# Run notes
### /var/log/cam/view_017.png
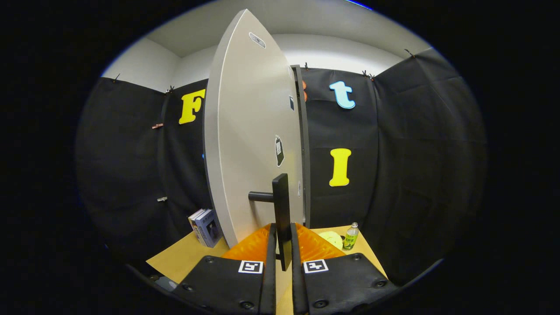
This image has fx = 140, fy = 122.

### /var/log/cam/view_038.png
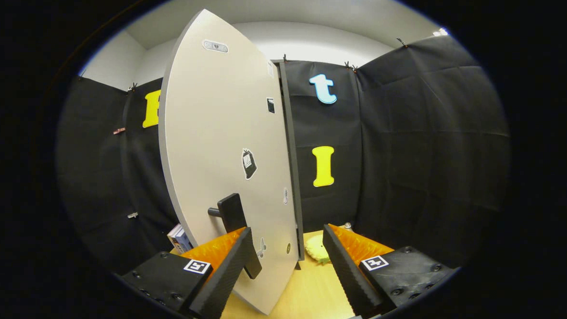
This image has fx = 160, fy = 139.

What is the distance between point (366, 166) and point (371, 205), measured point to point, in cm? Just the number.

36.0

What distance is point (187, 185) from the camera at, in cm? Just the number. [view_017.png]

94.9

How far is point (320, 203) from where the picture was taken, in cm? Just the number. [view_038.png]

111.1

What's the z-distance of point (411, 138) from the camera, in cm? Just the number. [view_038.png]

68.9

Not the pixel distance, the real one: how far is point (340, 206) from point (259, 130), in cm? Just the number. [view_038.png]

110.6

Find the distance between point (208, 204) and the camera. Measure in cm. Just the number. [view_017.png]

96.9

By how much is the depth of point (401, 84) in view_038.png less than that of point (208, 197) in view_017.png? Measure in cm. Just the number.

30.6

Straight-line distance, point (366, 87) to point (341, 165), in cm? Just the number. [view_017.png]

85.2

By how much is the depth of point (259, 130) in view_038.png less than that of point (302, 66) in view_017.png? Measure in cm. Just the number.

67.0

